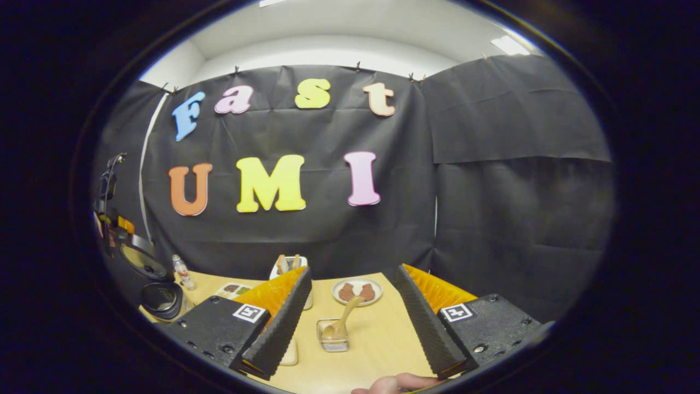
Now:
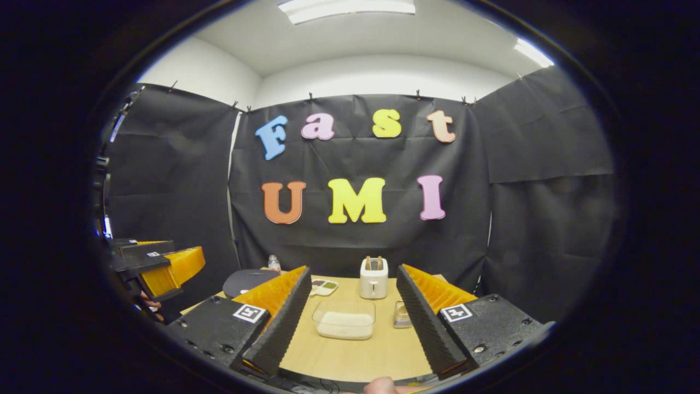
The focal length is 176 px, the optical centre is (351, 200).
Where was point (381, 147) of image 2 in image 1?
[303, 119]
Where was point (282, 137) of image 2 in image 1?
[195, 114]
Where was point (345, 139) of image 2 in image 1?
[262, 112]
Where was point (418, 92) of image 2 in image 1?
[358, 64]
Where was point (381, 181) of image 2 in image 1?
[300, 159]
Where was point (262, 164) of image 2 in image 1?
[172, 147]
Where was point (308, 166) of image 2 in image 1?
[216, 145]
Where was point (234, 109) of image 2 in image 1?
[162, 91]
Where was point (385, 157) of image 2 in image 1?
[306, 131]
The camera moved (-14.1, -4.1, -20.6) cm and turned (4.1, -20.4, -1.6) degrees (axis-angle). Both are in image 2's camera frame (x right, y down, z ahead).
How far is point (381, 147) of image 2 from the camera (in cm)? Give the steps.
Same point in image 1: (303, 119)
Lens distortion: too large to triangulate
Estimated depth ≈ 112.1 cm
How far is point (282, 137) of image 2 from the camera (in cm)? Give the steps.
Same point in image 1: (195, 114)
Lens distortion: too large to triangulate
Estimated depth ≈ 114.0 cm
